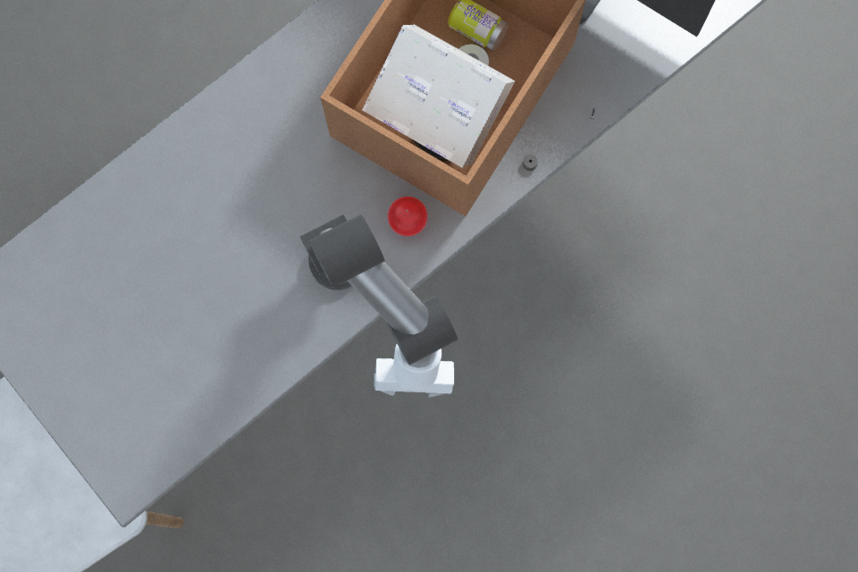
**What distance is there between the jar at [477, 23] and the box at [438, 95]?
[A] 0.25 meters [B] 0.44 meters [C] 1.40 meters [D] 0.78 meters**
[A] 0.25 meters

**distance camera the gear at [530, 163]
[A] 4.96 meters [B] 2.55 meters [C] 9.66 meters**
[B] 2.55 meters

**What's the distance to the box at [438, 95] from the camera position?
[A] 2.39 meters [B] 1.10 meters**
[A] 2.39 meters

**camera to the jar at [477, 23] distance pls
[A] 0.73 meters [B] 1.37 meters [C] 4.79 meters [D] 2.56 meters**
[D] 2.56 meters

**What's the range from the camera to the spot at [525, 210]?
[A] 13.01 meters [B] 5.38 meters [C] 8.37 meters [D] 3.46 meters**
[D] 3.46 meters

**The spot at [566, 13] is how far from the camera?
[A] 2.49 meters [B] 1.46 meters**
[A] 2.49 meters

**Out of the spot at [652, 3] and the spot at [258, 35], which is closer in?
[A] the spot at [258, 35] [B] the spot at [652, 3]**
[B] the spot at [652, 3]

